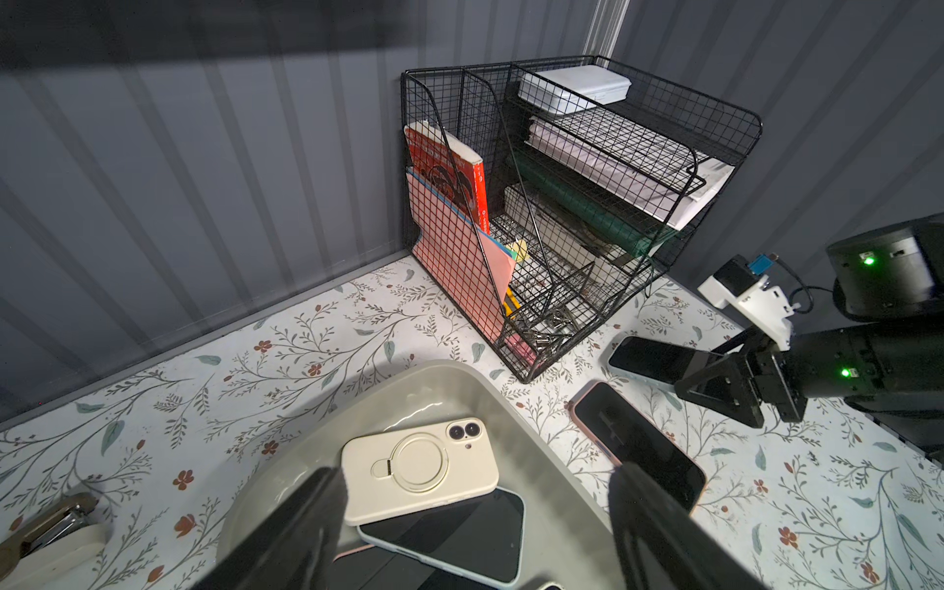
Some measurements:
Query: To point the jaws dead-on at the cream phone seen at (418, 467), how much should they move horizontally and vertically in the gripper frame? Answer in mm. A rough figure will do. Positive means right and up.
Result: (-52, -202)
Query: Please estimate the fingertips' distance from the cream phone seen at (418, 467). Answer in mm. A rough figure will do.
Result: 262
